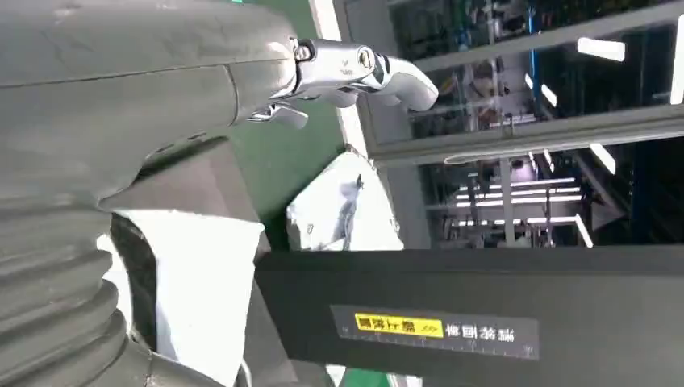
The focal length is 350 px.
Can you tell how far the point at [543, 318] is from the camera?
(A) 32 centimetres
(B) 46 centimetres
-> (A)
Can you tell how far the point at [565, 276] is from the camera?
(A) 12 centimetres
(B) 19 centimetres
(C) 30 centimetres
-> (C)
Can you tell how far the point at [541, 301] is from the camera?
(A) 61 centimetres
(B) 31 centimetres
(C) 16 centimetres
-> (B)
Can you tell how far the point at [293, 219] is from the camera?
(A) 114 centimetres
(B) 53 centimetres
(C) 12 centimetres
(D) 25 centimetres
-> (B)
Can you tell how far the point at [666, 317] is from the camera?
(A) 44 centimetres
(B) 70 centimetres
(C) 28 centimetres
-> (C)
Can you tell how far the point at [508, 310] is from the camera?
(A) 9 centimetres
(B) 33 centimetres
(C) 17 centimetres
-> (B)
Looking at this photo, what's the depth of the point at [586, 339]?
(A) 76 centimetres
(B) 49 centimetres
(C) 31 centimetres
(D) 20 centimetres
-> (C)
